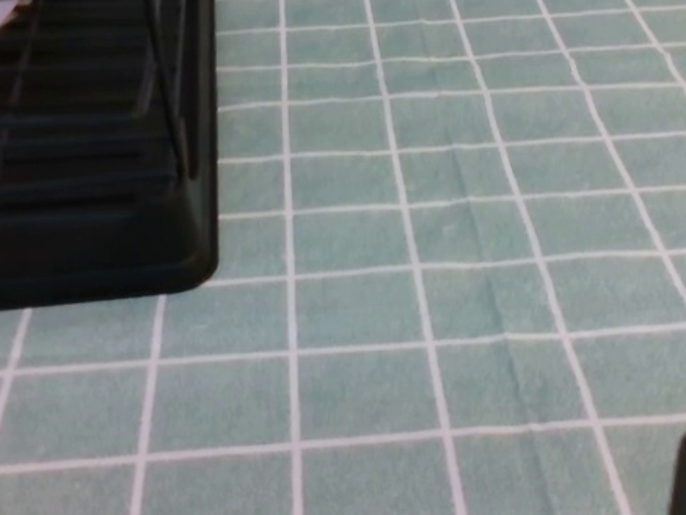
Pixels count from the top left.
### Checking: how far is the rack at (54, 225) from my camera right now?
The depth is 13.9 inches.

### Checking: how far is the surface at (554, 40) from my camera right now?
The depth is 19.9 inches.

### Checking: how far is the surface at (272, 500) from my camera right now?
The depth is 12.1 inches.

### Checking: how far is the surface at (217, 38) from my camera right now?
The depth is 20.1 inches.

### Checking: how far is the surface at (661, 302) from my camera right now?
The depth is 14.5 inches.

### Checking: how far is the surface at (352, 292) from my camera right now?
The depth is 14.6 inches.

